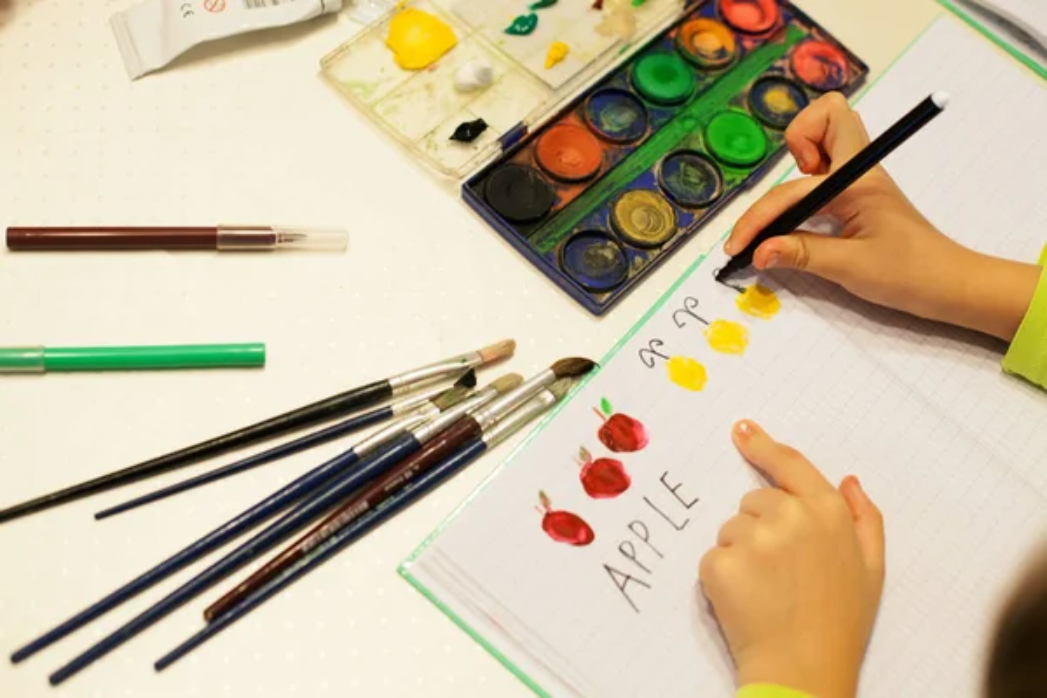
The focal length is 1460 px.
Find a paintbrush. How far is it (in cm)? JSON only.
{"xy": [287, 526], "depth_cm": 50.0}
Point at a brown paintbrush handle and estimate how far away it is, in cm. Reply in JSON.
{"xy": [351, 512], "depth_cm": 50.2}
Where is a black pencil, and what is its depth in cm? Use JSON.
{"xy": [840, 180], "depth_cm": 52.2}
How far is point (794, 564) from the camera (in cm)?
50.2
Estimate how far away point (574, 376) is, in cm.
53.8
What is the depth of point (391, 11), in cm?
60.6
